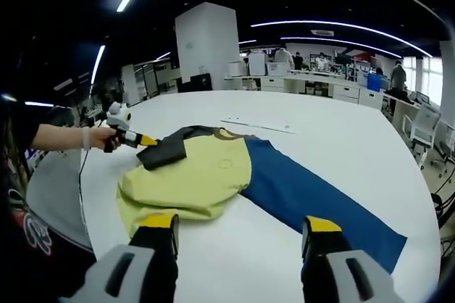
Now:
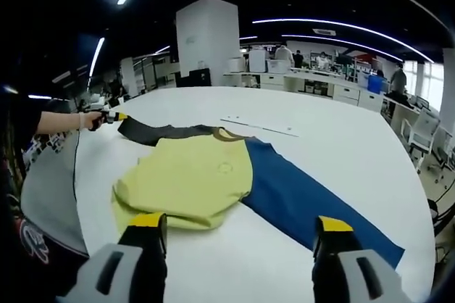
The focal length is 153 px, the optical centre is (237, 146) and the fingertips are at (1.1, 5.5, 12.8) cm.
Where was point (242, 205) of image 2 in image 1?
[241, 197]
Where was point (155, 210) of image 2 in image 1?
[158, 203]
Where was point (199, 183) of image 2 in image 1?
[200, 177]
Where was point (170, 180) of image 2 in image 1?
[173, 175]
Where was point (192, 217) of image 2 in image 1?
[193, 207]
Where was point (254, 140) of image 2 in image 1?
[253, 138]
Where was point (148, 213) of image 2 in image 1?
[154, 209]
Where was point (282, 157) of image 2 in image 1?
[279, 152]
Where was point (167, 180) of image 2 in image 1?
[170, 175]
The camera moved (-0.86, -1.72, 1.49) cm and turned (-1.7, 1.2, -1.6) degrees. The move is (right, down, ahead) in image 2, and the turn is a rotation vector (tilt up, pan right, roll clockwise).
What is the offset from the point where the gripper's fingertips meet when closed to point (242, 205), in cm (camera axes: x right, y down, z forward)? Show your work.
In image 1: (241, 197)
Lens distortion: too large to triangulate
Depth ≈ 23.4 cm
Right of the camera ≈ 0.7 cm
Down from the camera ≈ 9.6 cm
Offset = (right, down, depth) − fingertips = (0.7, 9.6, 23.4) − (1.1, 5.5, 12.8) = (-0.4, 4.1, 10.6) cm
Between the fingers? no
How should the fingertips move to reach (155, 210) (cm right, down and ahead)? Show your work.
In image 1: (158, 203)
Lens distortion: too large to triangulate
Depth ≈ 20.2 cm
Right of the camera ≈ -13.1 cm
Down from the camera ≈ 10.2 cm
Offset = (right, down, depth) − fingertips = (-13.1, 10.2, 20.2) − (1.1, 5.5, 12.8) = (-14.2, 4.7, 7.4) cm
Between the fingers? no
